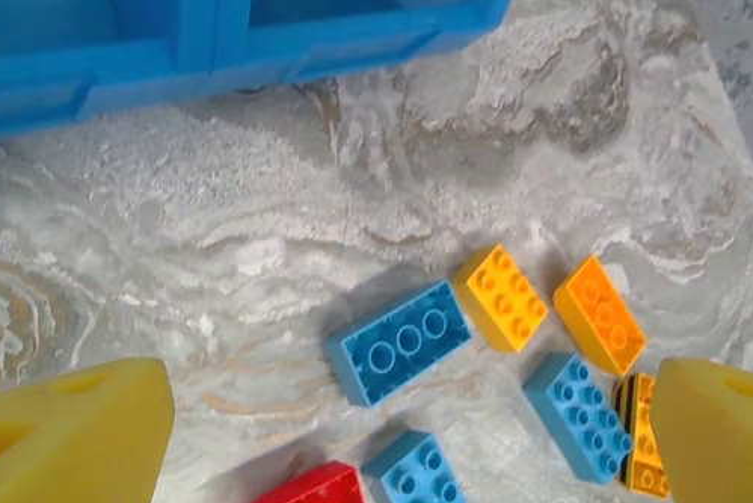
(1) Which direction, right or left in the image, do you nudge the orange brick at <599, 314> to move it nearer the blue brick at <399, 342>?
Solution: left
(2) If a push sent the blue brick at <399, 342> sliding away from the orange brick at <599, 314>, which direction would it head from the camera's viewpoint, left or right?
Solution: left
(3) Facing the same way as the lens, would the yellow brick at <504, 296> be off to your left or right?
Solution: right
